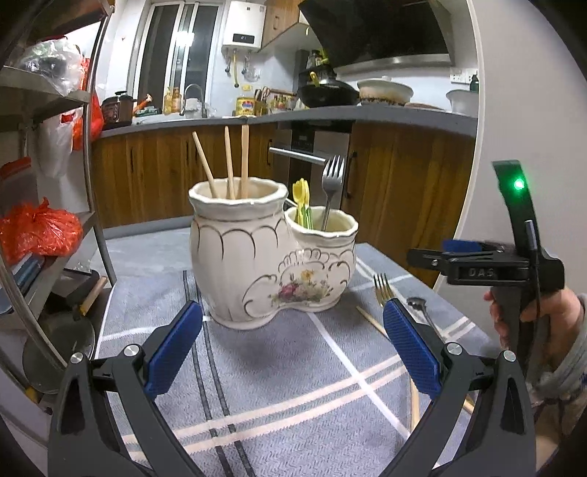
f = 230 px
Compared with the point at x=439, y=184, the point at x=370, y=227 is farther from the lens by 22.1cm.
Of the point at x=171, y=204 and the point at x=258, y=378, the camera is closer to the point at x=258, y=378.
The point at x=171, y=204 and the point at x=439, y=184 sit about 155.3cm from each other.
As the crow flies, the point at x=257, y=108 to the point at x=370, y=227 is 158.7cm.
The real-world distance between the point at x=357, y=320 and the point at x=258, y=378 is approximately 12.8cm.
In camera coordinates, the point at x=257, y=108 has a depth of 166.8cm.
